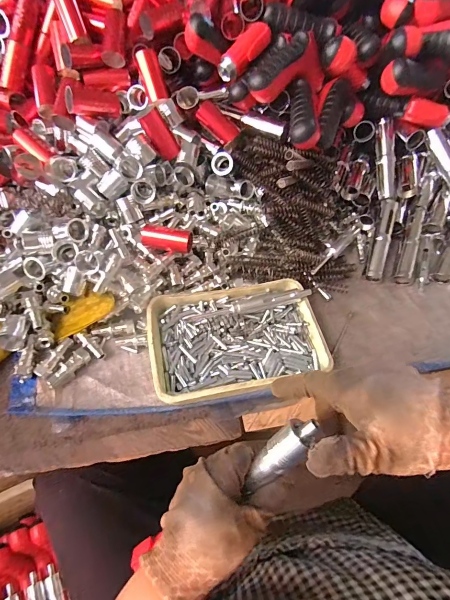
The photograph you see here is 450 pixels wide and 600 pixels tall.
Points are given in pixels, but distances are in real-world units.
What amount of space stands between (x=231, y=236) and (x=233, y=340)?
0.15 m

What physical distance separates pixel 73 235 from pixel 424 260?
20.21 inches

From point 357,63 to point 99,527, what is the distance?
2.431 feet

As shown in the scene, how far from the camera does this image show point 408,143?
1.701ft

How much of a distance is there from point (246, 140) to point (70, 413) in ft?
1.42

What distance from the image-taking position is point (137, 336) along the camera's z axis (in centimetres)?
41.6

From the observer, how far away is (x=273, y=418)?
1.270ft

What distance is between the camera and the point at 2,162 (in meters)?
0.45

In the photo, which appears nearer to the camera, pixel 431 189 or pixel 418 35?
pixel 418 35

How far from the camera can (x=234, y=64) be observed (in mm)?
449

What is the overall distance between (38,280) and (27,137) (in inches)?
7.54

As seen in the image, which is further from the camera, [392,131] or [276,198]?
[392,131]

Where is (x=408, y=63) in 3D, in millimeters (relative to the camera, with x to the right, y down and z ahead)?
(237, -305, 434)

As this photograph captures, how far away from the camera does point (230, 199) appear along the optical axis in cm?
51.2

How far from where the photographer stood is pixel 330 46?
42.4 cm

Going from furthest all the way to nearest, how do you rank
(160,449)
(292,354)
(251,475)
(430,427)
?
(292,354) > (160,449) > (251,475) > (430,427)

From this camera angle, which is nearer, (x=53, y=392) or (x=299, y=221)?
(x=53, y=392)

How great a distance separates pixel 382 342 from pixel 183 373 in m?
0.27

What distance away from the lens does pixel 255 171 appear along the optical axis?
1.622ft

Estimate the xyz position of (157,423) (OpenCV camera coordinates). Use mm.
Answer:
(-75, 137, 373)

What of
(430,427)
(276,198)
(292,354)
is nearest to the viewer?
(430,427)

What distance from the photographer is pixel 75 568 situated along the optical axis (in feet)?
1.37

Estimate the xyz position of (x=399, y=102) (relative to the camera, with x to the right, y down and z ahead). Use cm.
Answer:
(25.7, -29.1, 49.6)
